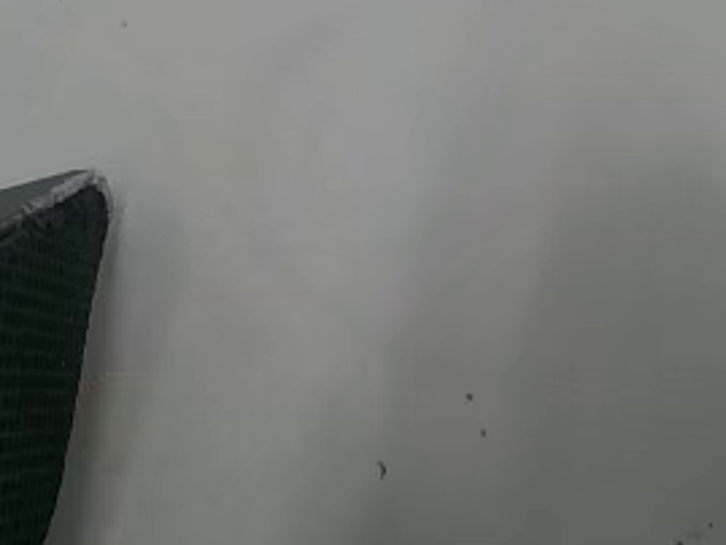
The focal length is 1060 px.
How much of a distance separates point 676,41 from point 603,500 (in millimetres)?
54

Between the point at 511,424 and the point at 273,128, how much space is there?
40mm

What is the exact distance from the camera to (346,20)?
0.120 m

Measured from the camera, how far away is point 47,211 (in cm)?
8.4

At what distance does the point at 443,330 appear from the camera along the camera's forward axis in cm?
10.4

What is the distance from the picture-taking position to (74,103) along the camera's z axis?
113 mm

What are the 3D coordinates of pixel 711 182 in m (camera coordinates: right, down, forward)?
(0.037, -0.010, 0.113)

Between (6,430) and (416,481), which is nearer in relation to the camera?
(6,430)

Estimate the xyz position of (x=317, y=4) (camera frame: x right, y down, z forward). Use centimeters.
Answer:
(-0.5, -3.1, 12.0)

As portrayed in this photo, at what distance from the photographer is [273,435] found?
9.9 cm

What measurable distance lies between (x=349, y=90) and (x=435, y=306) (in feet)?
0.089

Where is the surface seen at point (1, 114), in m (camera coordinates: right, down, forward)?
(-0.039, -0.017, 0.112)

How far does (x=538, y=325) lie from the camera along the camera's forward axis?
0.343 ft

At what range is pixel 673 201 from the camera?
0.111 metres

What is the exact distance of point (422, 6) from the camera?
0.121 metres

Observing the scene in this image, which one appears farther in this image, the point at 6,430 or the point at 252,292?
the point at 252,292

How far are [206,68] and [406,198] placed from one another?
2.7cm

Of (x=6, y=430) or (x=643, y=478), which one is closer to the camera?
(x=6, y=430)

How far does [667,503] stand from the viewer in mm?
98

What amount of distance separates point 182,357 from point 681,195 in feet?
0.178

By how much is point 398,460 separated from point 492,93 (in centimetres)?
4.2
